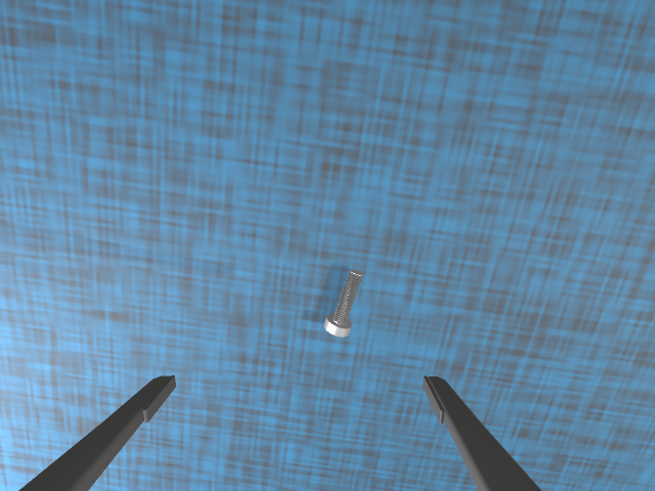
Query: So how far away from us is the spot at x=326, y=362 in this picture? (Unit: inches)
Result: 6.8 inches
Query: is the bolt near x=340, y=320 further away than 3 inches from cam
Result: yes
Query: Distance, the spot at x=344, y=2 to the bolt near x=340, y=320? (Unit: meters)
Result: 0.158 meters
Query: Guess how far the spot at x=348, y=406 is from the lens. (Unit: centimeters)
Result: 17.9 centimeters
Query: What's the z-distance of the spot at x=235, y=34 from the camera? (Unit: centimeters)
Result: 13.4 centimeters
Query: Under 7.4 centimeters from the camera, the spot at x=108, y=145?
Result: no
